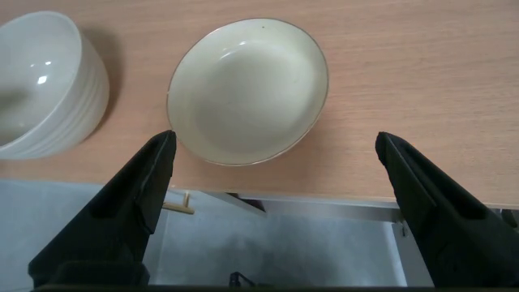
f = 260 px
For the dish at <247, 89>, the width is six inches.
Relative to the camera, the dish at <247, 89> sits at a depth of ten inches.
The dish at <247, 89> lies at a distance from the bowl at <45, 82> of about ten inches.
